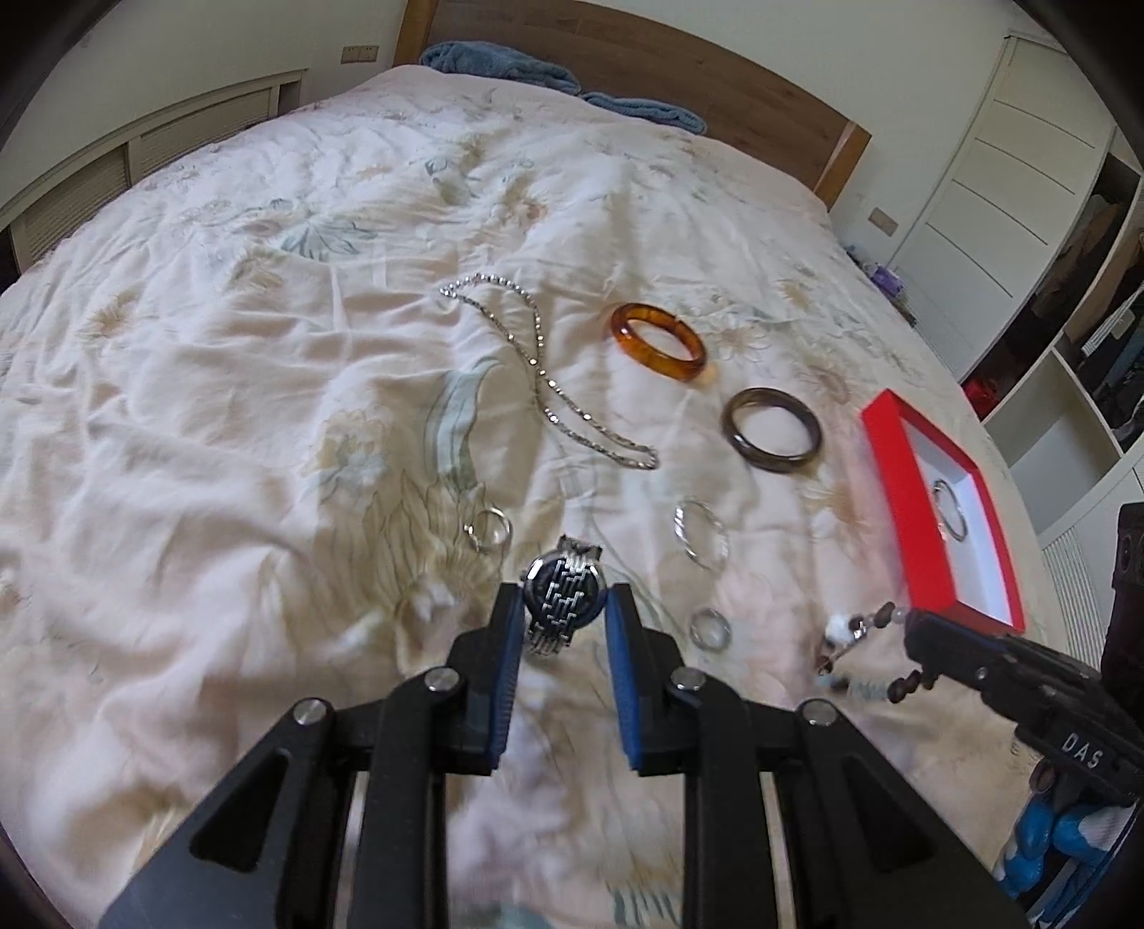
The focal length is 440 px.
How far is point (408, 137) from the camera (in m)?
0.500
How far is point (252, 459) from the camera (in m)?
0.148
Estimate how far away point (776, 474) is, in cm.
26.5
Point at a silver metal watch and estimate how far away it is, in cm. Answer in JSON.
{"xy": [565, 588], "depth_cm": 11.4}
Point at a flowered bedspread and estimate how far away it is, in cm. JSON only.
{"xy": [256, 430], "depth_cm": 16.1}
